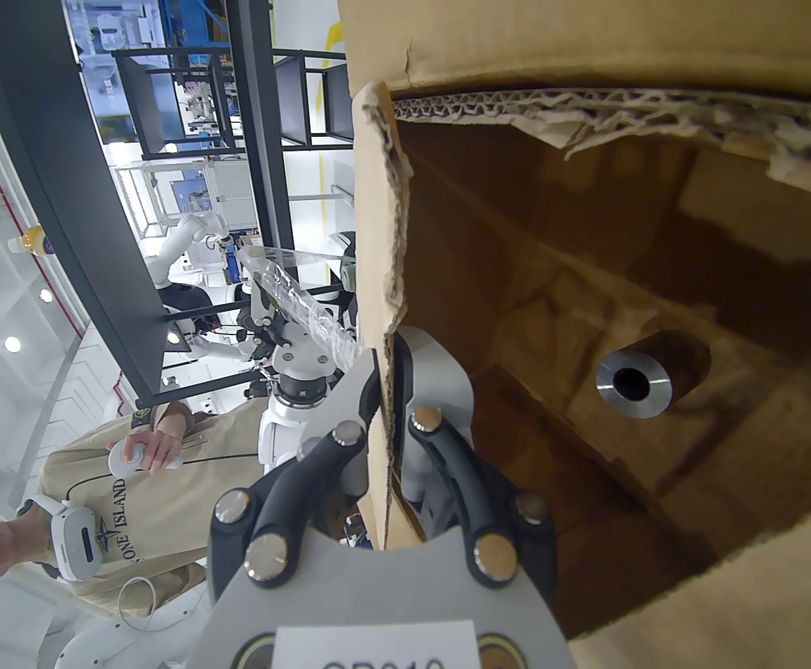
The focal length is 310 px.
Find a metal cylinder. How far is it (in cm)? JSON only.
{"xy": [640, 379], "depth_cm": 16.0}
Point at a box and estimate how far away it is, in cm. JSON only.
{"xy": [570, 261], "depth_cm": 22.0}
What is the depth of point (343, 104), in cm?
154.9
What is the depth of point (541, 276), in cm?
24.2
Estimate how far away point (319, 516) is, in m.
0.07
